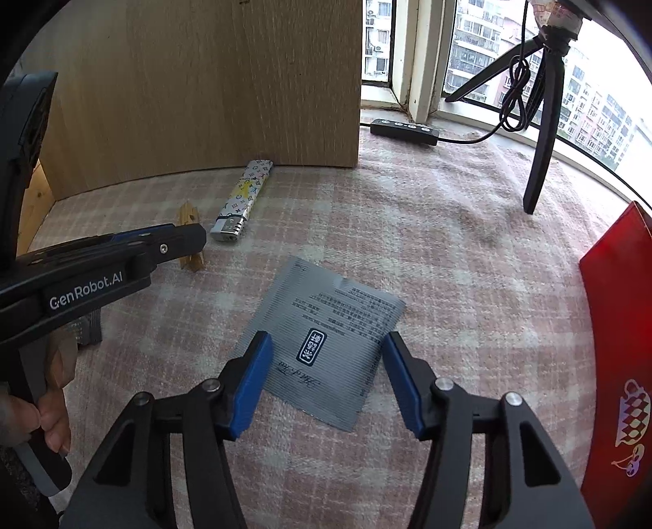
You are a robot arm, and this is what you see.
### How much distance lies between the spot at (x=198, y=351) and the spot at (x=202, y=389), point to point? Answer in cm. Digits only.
6.3

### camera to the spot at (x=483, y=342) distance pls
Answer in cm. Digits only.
12.0

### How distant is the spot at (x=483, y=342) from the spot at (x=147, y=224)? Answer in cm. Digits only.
26.9

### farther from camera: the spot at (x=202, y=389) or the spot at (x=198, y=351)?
spot at (x=198, y=351)

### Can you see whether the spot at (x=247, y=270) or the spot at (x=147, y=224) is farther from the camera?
spot at (x=147, y=224)

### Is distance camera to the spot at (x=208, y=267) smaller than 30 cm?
Yes.

